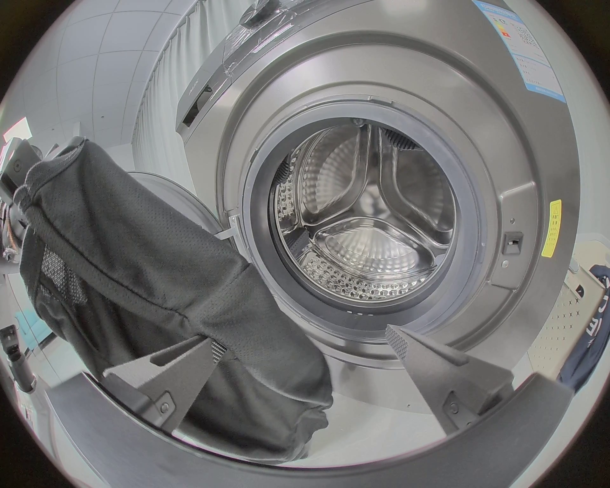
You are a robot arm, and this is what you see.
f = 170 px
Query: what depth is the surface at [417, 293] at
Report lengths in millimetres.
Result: Approximately 226 mm.
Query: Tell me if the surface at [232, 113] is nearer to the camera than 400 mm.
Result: Yes.
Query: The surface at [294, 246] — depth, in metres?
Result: Approximately 0.485 m.
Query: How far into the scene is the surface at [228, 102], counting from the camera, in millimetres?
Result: Approximately 179 mm.
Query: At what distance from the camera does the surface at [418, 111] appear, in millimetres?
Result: Approximately 99 mm.
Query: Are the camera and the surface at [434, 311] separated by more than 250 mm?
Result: No.
